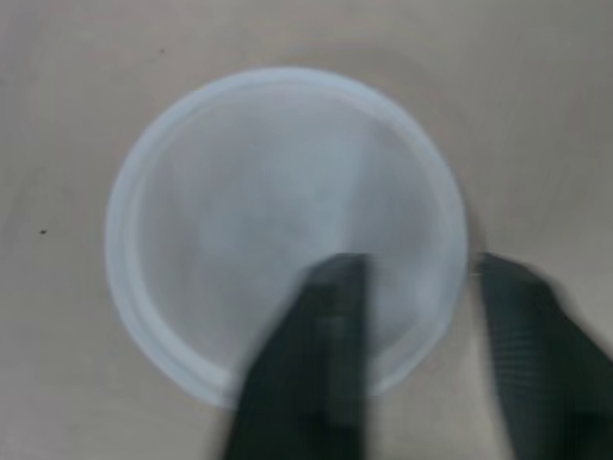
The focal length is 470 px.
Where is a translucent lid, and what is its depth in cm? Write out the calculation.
Pixel: (261, 218)
Edge pixels: (105, 251), (464, 217)
Size in the image = √((464 - 105)² + (251 - 217)²) = 361 px
Physical size ≈ 7.5 cm
Distance from the camera = focal length × physical size / size in the image = 470 × 7.5 / 361 = 9.8 cm
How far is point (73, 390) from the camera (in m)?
0.098
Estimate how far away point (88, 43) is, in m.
0.094
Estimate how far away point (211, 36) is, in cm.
9.4
